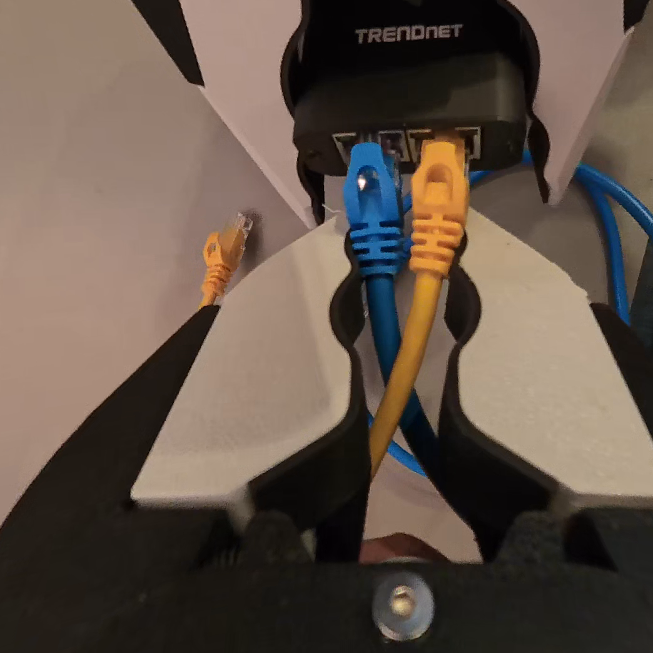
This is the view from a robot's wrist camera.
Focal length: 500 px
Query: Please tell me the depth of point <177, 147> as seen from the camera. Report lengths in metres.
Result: The depth is 0.247 metres.
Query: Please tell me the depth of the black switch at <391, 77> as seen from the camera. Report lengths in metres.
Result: The depth is 0.104 metres.
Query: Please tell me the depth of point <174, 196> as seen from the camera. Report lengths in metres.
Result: The depth is 0.253 metres.
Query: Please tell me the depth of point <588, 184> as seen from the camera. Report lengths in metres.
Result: The depth is 0.224 metres.
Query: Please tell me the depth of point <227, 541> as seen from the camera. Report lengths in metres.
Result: The depth is 0.070 metres.
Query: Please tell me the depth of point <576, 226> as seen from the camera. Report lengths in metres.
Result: The depth is 0.239 metres.
